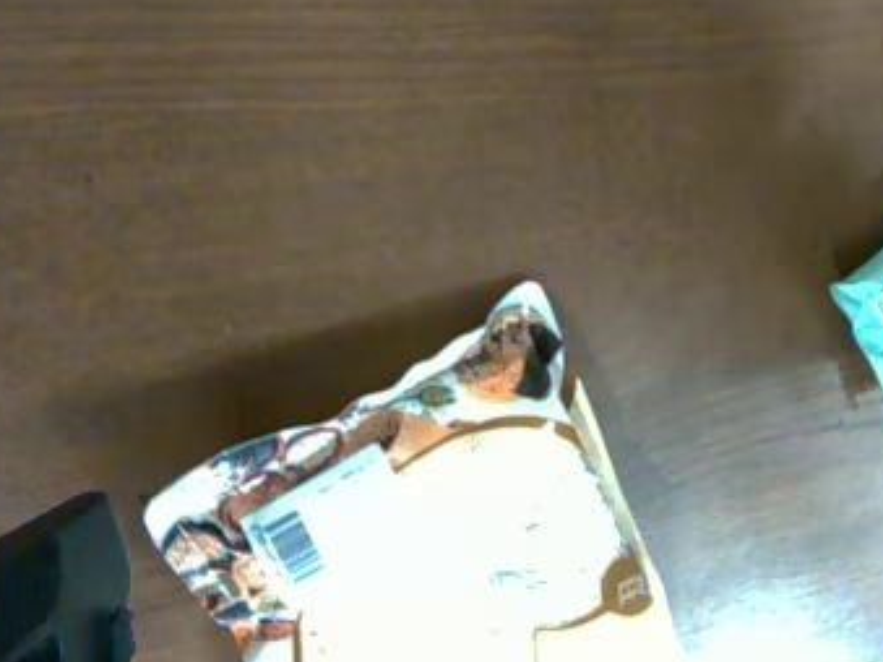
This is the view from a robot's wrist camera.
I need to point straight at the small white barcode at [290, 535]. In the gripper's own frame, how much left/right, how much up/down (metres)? left 0.084, then down 0.134
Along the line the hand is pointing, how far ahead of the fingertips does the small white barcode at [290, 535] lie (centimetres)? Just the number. 13.0
